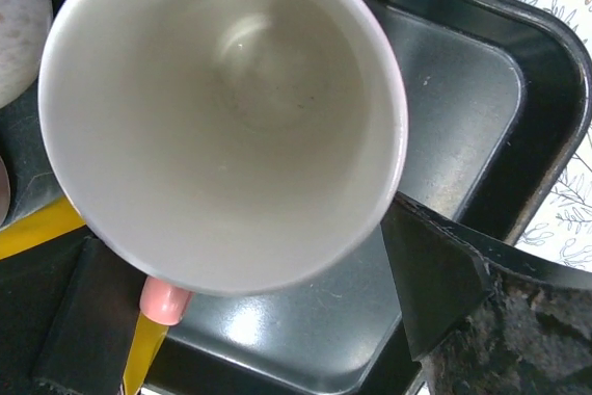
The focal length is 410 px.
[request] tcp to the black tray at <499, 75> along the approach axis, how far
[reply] 5.4 centimetres forward.
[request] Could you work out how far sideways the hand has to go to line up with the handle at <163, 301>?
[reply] 3.0 centimetres to the left or so.
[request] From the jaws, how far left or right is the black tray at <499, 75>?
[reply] From here, 9.7 centimetres to the right.
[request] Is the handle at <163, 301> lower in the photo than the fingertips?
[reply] Yes.
